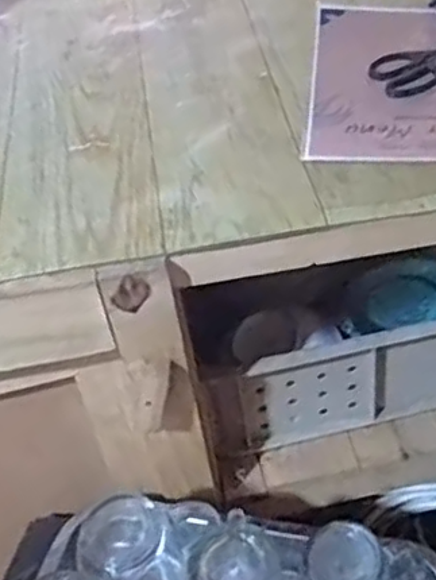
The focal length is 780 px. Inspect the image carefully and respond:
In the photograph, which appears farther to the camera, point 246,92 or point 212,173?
point 246,92

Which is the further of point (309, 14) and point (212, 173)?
point (309, 14)

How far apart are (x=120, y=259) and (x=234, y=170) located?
0.131 meters

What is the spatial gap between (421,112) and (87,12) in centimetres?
43.4

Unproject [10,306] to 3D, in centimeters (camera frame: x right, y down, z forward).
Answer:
(-14.9, 1.1, 60.2)

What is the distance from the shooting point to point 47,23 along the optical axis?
0.916m

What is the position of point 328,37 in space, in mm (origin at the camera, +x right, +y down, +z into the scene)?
(118, -272, 818)

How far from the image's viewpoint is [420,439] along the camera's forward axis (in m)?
0.844

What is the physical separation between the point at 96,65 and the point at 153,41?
0.068 metres

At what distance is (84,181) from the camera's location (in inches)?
26.66

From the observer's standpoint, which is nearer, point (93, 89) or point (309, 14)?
point (93, 89)

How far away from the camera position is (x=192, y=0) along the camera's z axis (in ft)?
2.978

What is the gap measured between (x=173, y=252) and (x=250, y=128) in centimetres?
17.3

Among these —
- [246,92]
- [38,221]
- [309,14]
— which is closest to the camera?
[38,221]

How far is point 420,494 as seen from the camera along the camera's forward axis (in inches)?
34.99

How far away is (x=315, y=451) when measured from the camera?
84.8 centimetres

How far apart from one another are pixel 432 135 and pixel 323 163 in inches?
4.05

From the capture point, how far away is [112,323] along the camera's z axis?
624mm

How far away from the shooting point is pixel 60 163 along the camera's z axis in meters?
0.701

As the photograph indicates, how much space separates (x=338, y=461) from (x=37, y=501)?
13.50 inches

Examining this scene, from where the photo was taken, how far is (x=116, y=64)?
0.822 metres

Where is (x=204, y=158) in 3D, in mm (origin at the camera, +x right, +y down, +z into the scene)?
(-11, -115, 685)

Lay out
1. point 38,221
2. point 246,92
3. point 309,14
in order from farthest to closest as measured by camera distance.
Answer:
point 309,14 → point 246,92 → point 38,221
